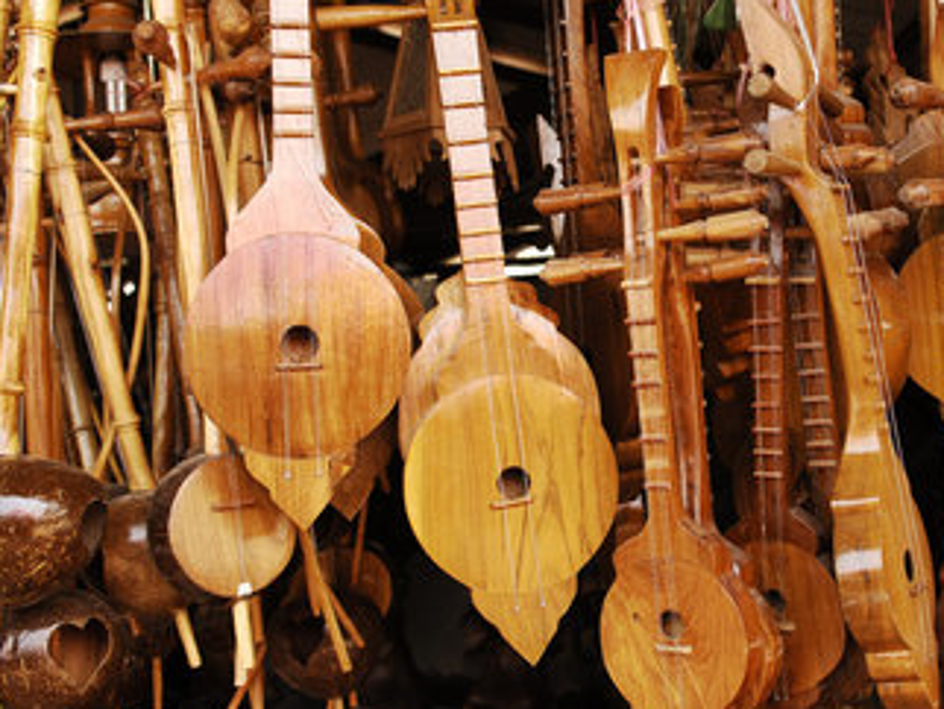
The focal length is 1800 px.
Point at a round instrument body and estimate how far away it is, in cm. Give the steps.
Position in the image: (297, 344)
Edges: (212, 271), (379, 420)
Apparent size = √((379 − 212)² + (420 − 271)²) = 224 px
True size ≈ 16.9 cm
Distance = focal length × true size ÷ apparent size = 1800 × 16.9 ÷ 224 = 135.8 cm
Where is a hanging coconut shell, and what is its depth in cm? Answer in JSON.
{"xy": [21, 528], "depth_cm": 142.8}
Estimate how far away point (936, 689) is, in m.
1.431
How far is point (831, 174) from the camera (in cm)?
149.0
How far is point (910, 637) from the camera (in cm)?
139.4
